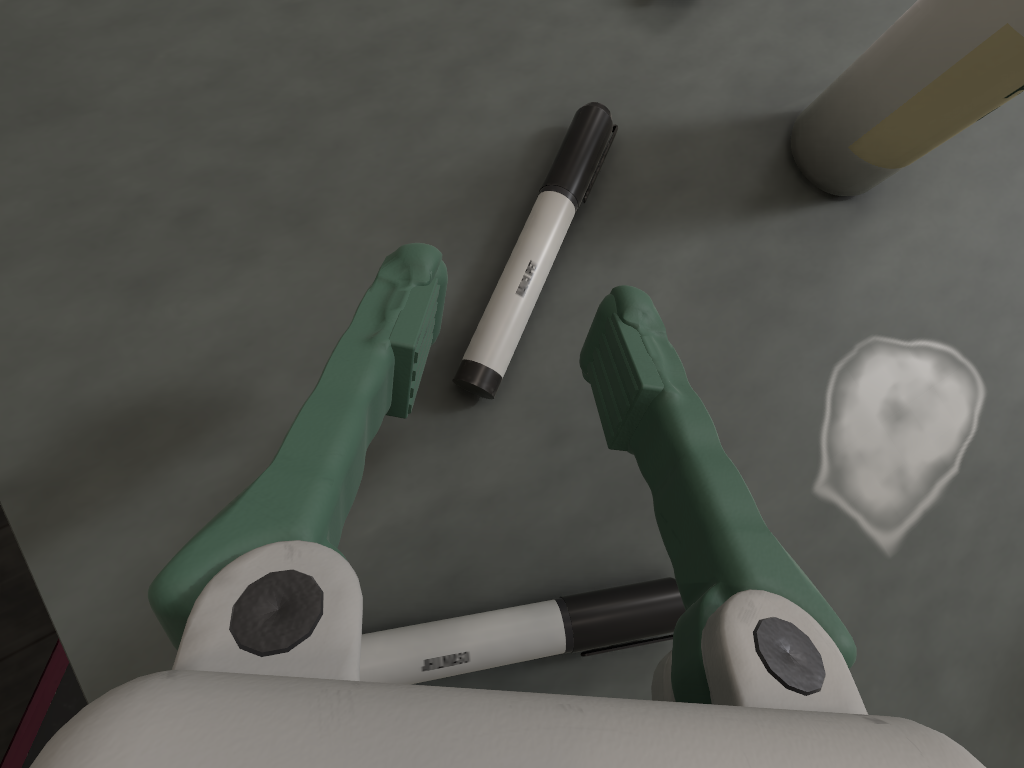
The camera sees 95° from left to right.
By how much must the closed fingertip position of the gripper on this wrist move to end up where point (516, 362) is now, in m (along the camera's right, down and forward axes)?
(0.000, 0.011, 0.057)

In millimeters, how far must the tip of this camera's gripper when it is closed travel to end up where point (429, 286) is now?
30

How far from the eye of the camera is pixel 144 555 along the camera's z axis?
0.511ft

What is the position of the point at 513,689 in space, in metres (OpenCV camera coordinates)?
(0.001, 0.108, 0.168)

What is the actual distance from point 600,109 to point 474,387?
13.1cm

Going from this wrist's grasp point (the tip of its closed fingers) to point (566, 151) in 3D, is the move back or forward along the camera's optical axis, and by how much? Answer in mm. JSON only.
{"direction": "forward", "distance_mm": 61}

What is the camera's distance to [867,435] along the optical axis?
21.3cm

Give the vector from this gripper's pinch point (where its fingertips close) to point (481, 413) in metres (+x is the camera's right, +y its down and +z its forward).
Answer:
(-0.014, 0.031, 0.050)

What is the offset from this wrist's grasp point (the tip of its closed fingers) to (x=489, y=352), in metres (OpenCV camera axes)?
(-0.010, 0.008, 0.038)

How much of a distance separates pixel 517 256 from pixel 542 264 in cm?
1.0

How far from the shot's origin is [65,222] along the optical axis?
0.17m

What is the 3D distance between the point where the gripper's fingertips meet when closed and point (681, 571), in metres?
0.08

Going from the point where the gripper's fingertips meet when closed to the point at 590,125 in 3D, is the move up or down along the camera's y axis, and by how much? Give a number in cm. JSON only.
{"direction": "up", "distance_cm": 8.8}

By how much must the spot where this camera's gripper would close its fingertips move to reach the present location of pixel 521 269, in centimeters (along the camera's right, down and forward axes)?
(0.2, -2.4, 4.6)

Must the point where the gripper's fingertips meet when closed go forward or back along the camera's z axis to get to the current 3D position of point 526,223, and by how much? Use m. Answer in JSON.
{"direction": "forward", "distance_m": 0.056}

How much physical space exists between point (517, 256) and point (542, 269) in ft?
0.04

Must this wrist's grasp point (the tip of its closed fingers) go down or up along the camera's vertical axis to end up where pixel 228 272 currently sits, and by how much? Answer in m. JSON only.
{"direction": "up", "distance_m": 0.022}

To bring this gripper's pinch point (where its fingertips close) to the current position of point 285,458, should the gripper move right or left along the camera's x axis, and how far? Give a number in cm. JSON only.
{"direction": "left", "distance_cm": 3.6}

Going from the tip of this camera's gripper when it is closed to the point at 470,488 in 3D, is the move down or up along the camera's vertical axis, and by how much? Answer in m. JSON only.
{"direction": "down", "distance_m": 0.059}

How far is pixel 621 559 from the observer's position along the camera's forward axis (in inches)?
7.22
